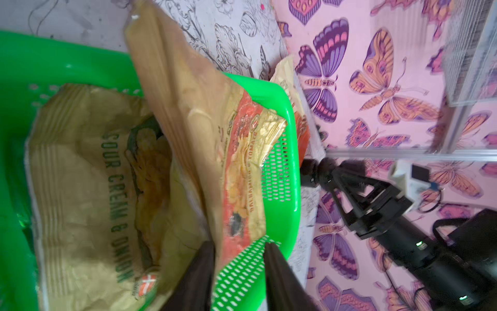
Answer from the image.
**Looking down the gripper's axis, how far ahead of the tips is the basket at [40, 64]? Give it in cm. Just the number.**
3.1

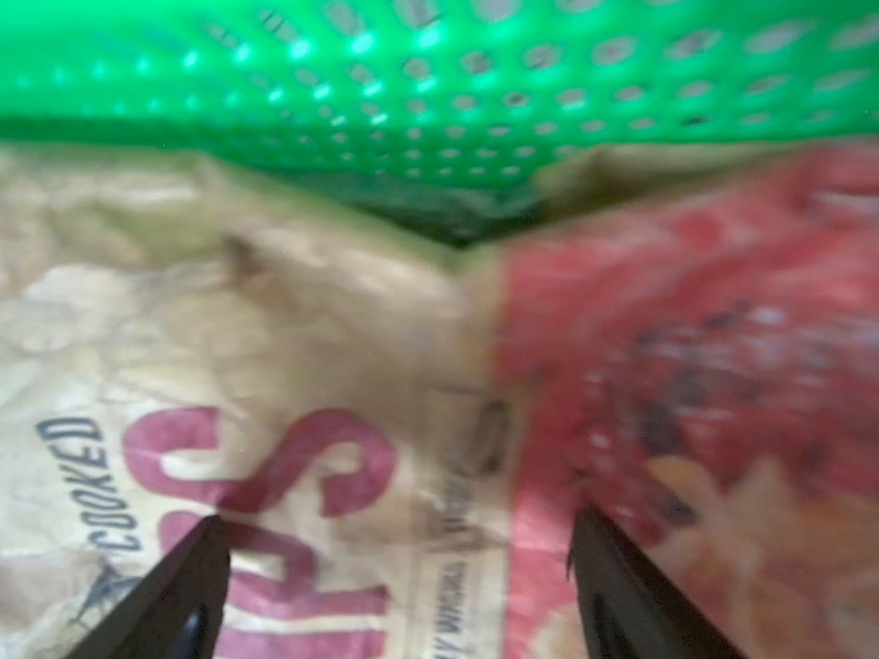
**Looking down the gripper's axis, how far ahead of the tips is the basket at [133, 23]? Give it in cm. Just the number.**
0.5

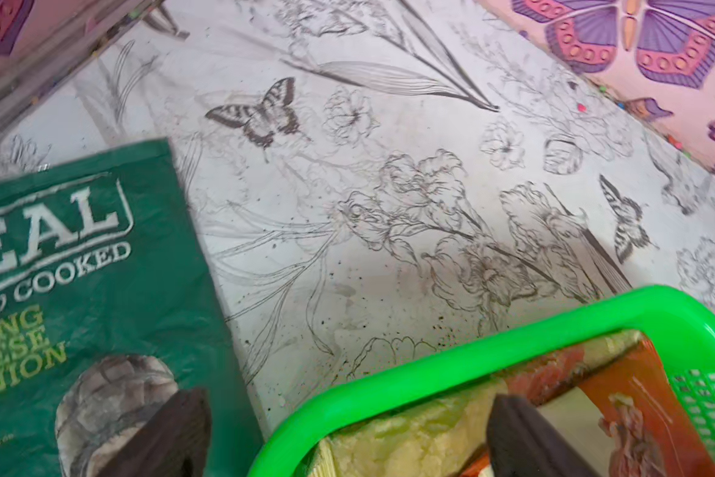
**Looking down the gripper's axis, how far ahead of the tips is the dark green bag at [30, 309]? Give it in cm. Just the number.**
13.1

